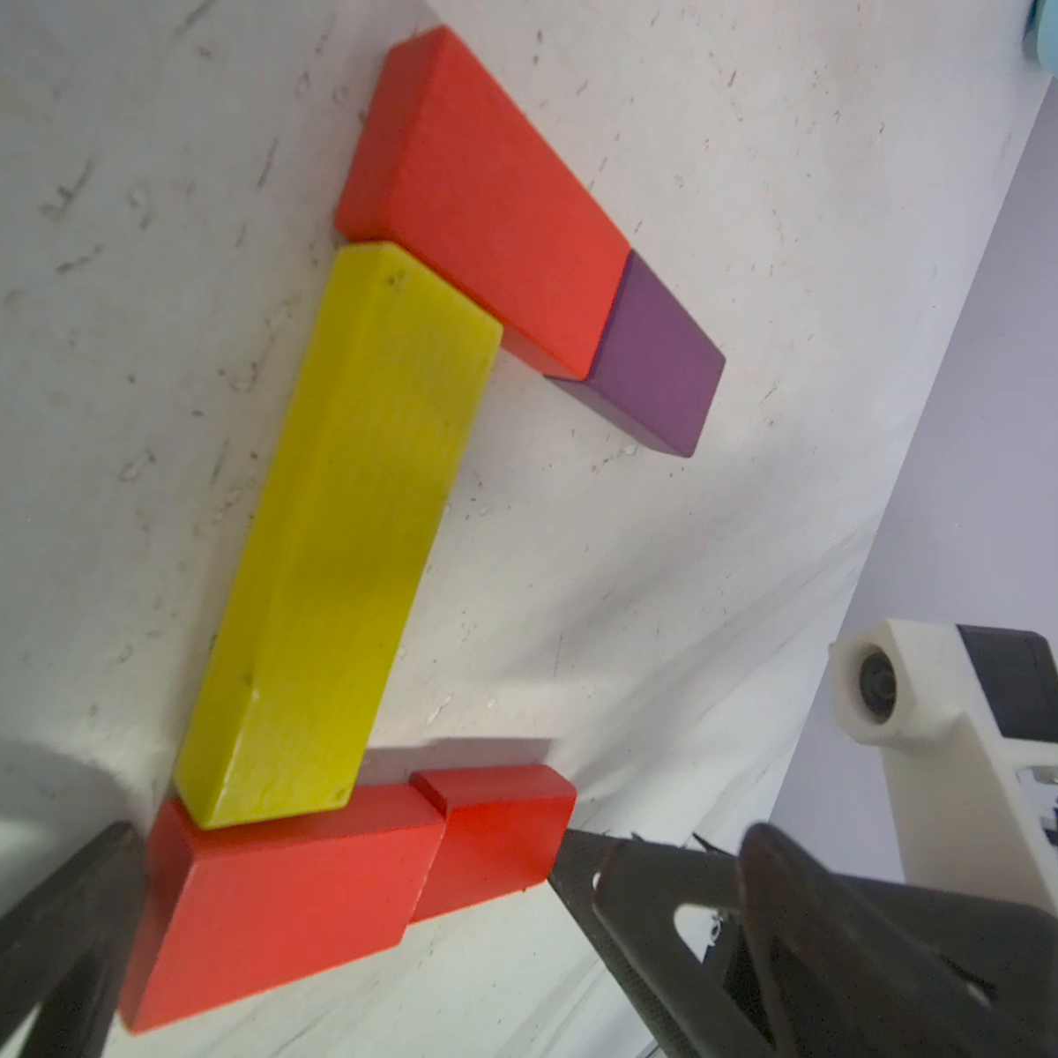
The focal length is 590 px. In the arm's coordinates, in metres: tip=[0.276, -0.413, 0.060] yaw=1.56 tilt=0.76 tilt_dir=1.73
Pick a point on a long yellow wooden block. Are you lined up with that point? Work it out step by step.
Long yellow wooden block: at (341, 542)
Spot straight below the gripper: (358, 771)
Error right in the picture ≈ 0.000 m
Error up in the picture ≈ 0.044 m
Picture right, in the arm's axes = (cos(yaw), sin(yaw)) = (cos(1.56), sin(1.56)) = (0.011, 1.000)
Picture up, in the arm's axes = (-sin(yaw), cos(yaw)) = (-1.000, 0.011)
Move = error right · picture right + error up · picture up = 0.000 · (0.011, 1.000) + 0.044 · (-1.000, 0.011) = (-0.044, 0.000) m
Target = tip + move = (0.276, -0.413) + (-0.044, 0.000) = (0.232, -0.413) m
Length of the move = √((-0.044)² + 0.000²) = 0.044 m
Lined up (within 0.02 m)? 0.044 ≥ 0.02, so no
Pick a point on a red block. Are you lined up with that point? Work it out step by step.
Red block: at (487, 201)
Spot straight below the gripper: (358, 771)
Error right in the picture ≈ 0.029 m
Error up in the picture ≈ 0.092 m
Picture right, in the arm's axes = (cos(yaw), sin(yaw)) = (cos(1.56), sin(1.56)) = (0.011, 1.000)
Picture up, in the arm's axes = (-sin(yaw), cos(yaw)) = (-1.000, 0.011)
Move = error right · picture right + error up · picture up = 0.029 · (0.011, 1.000) + 0.092 · (-1.000, 0.011) = (-0.092, 0.030) m
Target = tip + move = (0.276, -0.413) + (-0.092, 0.030) = (0.184, -0.383) m
Length of the move = √((-0.092)² + 0.030²) = 0.097 m
Lined up (within 0.02 m)? 0.097 ≥ 0.02, so no
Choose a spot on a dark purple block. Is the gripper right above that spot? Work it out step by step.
Dark purple block: at (651, 366)
Spot straight below the gripper: (358, 771)
Error right in the picture ≈ 0.087 m
Error up in the picture ≈ 0.063 m
Picture right, in the arm's axes = (cos(yaw), sin(yaw)) = (cos(1.56), sin(1.56)) = (0.011, 1.000)
Picture up, in the arm's axes = (-sin(yaw), cos(yaw)) = (-1.000, 0.011)
Move = error right · picture right + error up · picture up = 0.087 · (0.011, 1.000) + 0.063 · (-1.000, 0.011) = (-0.062, 0.088) m
Target = tip + move = (0.276, -0.413) + (-0.062, 0.088) = (0.214, -0.325) m
Length of the move = √((-0.062)² + 0.088²) = 0.108 m
Lined up (within 0.02 m)? 0.108 ≥ 0.02, so no
